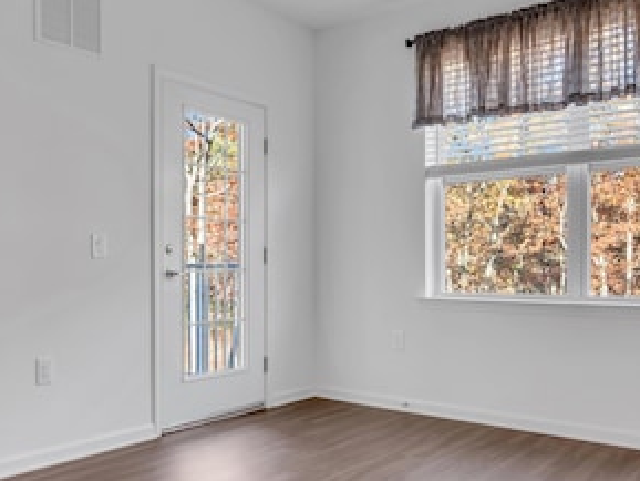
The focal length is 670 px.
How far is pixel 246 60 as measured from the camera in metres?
4.69

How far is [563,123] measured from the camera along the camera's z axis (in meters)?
4.25

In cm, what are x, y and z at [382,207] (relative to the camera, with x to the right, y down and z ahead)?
(43, -23, 493)

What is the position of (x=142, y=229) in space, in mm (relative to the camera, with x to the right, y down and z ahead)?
(-1051, -62, 3892)

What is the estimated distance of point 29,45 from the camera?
3.34 meters

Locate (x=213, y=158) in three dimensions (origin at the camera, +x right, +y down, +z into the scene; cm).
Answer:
(-71, -54, 442)

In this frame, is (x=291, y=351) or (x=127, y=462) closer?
(x=127, y=462)

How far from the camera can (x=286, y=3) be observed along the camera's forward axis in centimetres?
479

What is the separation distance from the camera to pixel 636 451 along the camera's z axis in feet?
12.6

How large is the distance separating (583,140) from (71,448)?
11.2 feet

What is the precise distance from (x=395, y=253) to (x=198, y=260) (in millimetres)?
1437

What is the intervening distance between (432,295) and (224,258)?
1460 millimetres

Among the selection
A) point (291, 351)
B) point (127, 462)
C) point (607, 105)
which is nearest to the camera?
point (127, 462)

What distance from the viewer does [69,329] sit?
11.4 ft

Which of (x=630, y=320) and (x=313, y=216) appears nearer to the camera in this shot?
(x=630, y=320)

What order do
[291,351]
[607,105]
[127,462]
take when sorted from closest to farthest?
[127,462]
[607,105]
[291,351]

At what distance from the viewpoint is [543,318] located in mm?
4232

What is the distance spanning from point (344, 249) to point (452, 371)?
1.21 meters

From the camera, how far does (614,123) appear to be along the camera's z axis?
4.07m

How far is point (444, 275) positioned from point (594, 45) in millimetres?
1674

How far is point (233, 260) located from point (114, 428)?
1395mm

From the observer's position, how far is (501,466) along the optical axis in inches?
138

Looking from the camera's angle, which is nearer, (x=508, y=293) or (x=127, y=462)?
(x=127, y=462)
